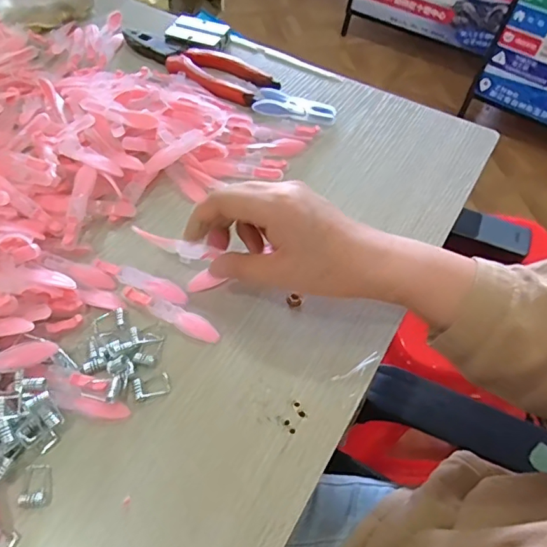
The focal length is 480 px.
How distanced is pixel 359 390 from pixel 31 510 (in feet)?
0.673

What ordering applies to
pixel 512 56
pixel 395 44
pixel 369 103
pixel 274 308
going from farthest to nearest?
pixel 395 44 → pixel 512 56 → pixel 369 103 → pixel 274 308

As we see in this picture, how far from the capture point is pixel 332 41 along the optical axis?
1822 millimetres

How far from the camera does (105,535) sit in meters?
0.263

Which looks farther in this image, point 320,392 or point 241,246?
point 241,246

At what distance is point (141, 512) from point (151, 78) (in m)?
0.404

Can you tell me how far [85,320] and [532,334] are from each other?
290 millimetres

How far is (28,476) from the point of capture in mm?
280

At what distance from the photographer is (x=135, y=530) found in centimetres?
26.5

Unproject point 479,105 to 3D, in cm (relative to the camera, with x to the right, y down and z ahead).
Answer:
(67.0, -54.6, 155.6)

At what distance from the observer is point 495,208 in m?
1.419

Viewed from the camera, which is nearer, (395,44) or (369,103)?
(369,103)

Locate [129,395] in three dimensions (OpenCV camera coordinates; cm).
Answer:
(-9.2, 7.8, 30.6)

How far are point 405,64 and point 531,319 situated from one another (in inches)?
66.77

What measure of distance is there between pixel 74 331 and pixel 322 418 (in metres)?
0.179

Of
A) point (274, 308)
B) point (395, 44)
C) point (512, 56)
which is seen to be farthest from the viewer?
point (395, 44)

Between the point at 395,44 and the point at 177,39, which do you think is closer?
the point at 177,39

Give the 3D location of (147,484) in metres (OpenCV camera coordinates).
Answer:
(-0.074, 0.123, 0.280)

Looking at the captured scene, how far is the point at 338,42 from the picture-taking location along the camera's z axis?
1.811 metres

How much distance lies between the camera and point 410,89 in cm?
177.5

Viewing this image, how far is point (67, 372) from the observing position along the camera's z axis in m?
0.309

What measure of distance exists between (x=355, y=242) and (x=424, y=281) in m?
0.048

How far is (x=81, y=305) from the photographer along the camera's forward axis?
338 mm
